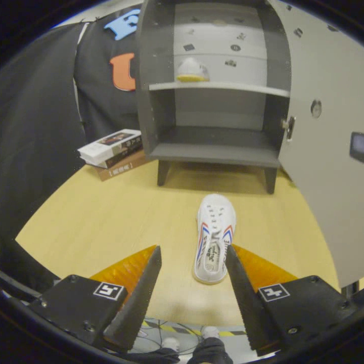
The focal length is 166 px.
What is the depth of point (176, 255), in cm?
29.8
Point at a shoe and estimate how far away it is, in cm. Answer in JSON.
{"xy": [214, 237], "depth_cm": 29.6}
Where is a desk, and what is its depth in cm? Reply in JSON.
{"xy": [102, 222], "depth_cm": 36.6}
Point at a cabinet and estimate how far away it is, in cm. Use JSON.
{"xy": [213, 101], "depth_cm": 54.7}
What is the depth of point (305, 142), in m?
0.241
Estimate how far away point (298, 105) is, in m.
0.248
